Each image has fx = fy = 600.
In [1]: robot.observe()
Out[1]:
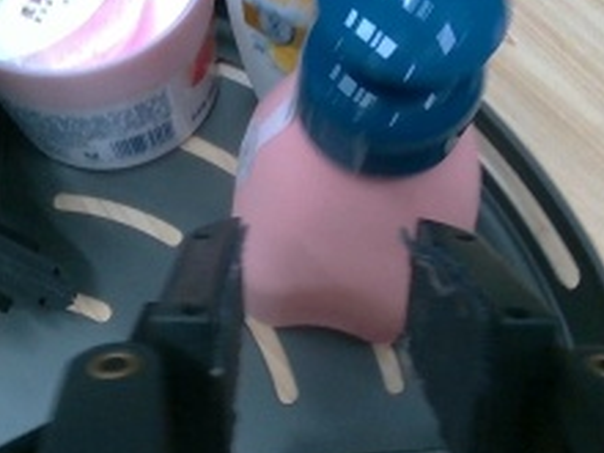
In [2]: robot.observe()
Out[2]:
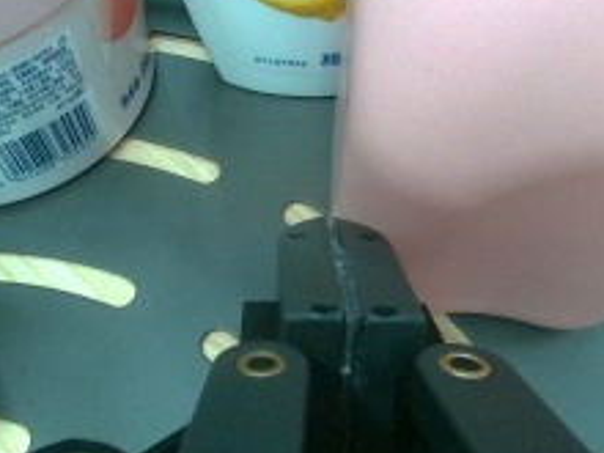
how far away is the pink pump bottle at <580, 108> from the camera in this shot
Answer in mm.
91 mm
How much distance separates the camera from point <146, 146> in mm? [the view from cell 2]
163 mm
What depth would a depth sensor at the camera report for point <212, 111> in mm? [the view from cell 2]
169 mm
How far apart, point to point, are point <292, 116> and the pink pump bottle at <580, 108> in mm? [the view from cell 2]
91 mm
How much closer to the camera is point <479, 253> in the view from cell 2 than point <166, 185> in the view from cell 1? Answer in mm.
143 mm
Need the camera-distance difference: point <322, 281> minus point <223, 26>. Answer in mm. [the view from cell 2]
-63 mm
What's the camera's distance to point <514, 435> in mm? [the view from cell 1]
79 mm
